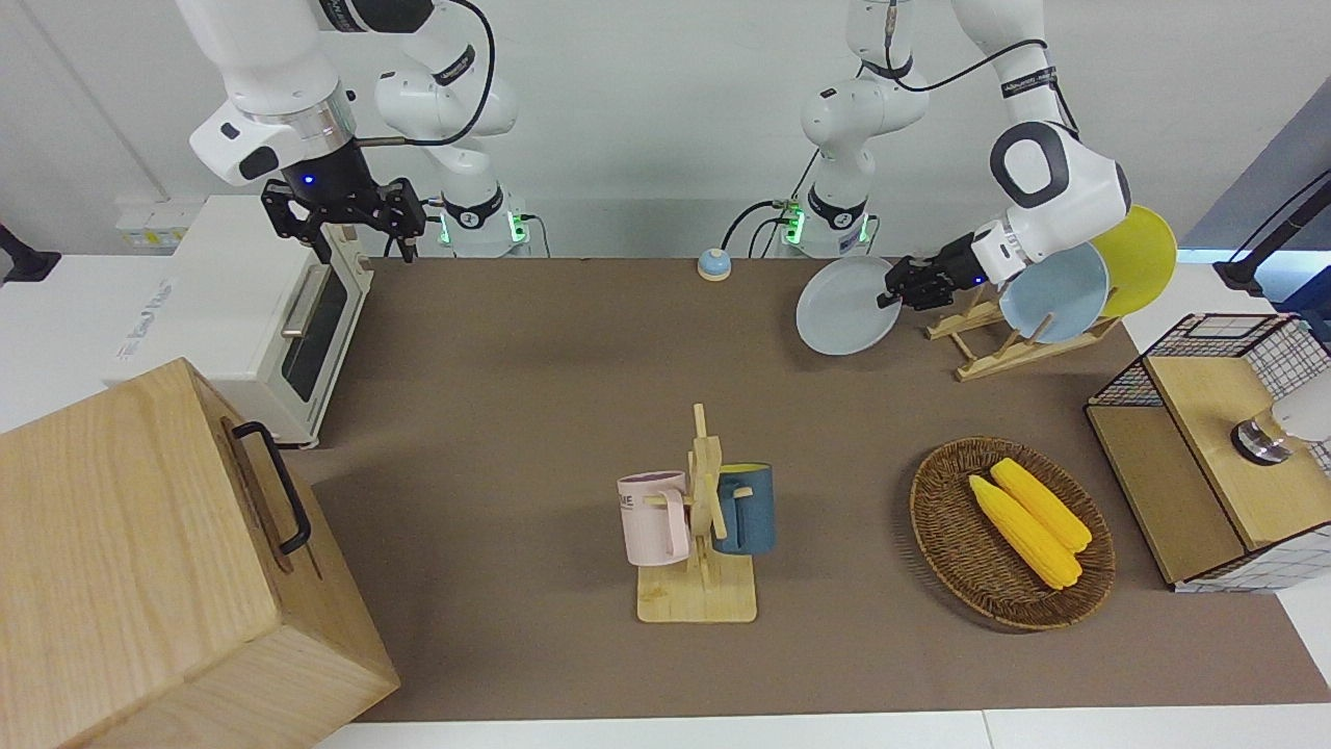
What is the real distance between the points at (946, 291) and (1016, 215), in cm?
16.2
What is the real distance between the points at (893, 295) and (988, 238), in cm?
17.9
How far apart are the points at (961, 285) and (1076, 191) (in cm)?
18.5
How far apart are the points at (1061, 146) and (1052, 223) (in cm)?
9.6
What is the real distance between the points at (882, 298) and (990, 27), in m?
0.391
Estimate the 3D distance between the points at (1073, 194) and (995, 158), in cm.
10.7
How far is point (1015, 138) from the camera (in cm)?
83.2
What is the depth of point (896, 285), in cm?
98.3
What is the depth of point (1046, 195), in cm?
82.5
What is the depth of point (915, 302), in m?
1.025
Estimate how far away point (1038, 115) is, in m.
0.916
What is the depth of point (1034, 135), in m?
0.817
